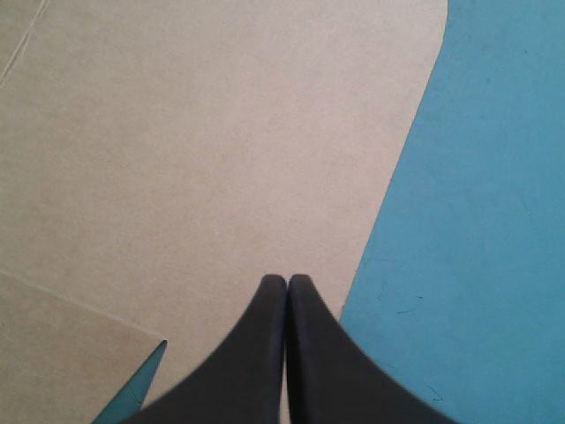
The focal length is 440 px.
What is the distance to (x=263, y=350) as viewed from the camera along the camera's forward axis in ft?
0.267

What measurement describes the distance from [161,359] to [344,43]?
10.37 inches

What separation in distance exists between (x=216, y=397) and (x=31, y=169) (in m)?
0.289

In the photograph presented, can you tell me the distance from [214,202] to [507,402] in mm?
235

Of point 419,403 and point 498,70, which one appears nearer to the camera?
point 419,403

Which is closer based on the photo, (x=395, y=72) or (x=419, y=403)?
(x=419, y=403)

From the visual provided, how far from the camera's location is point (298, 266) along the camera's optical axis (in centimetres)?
29.9

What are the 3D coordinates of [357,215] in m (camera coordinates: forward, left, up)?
(0.310, -0.054, -0.017)

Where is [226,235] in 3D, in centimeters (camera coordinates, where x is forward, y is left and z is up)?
(30.0, 3.8, -3.0)

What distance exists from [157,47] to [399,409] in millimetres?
322

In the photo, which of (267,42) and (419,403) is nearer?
(419,403)

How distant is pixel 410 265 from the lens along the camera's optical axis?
0.305m

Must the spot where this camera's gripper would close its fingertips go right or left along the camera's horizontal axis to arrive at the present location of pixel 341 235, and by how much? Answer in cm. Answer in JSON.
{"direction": "right", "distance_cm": 4.0}

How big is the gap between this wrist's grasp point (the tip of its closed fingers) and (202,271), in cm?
18.0

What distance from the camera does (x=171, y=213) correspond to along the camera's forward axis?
0.987ft

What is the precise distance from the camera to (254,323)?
0.299 feet

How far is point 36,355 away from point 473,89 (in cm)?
35.8

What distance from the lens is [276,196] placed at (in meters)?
0.309

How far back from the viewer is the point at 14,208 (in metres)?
0.293

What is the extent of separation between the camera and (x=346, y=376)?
73 mm

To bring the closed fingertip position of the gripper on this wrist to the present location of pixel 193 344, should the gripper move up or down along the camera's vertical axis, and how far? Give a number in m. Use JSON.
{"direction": "down", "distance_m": 0.066}

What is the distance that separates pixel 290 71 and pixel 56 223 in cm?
19.7

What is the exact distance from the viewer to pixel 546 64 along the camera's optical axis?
1.154ft

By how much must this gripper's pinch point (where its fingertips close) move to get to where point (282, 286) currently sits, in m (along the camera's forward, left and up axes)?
(-0.013, 0.001, 0.008)

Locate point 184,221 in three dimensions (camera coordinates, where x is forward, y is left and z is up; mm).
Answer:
(300, 67, -20)
